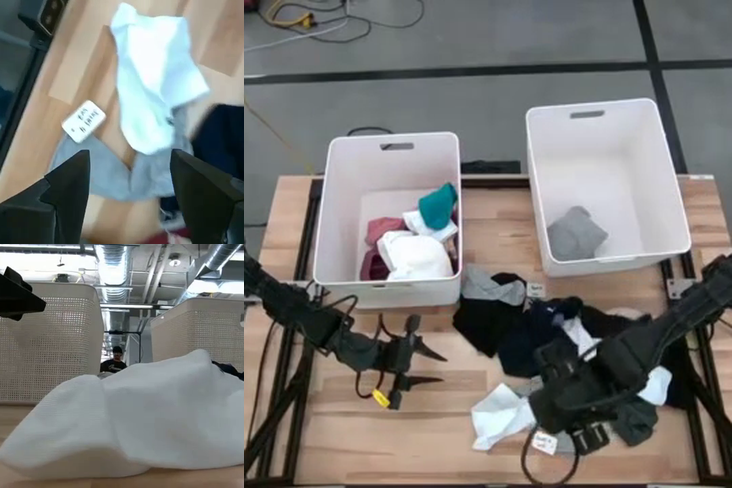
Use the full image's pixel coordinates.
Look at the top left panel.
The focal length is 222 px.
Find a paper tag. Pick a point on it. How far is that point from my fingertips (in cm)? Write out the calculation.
Where the fingertips would meet: pixel (129, 159), depth: about 10.9 cm
Paper tag: pixel (85, 121), depth: about 27.6 cm
Forward = object depth - fingertip depth = 27.6 - 10.9 = 16.7 cm
Right of the fingertips: about -3.9 cm
Down from the fingertips: about -1.9 cm
Distance = sqrt(forward^2 + right^2 + down^2) = sqrt(16.7^2 + (-3.9)^2 + (-1.9)^2) = 17.3 cm
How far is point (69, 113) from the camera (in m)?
0.287
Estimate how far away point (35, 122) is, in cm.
28.9
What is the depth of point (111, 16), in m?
0.281
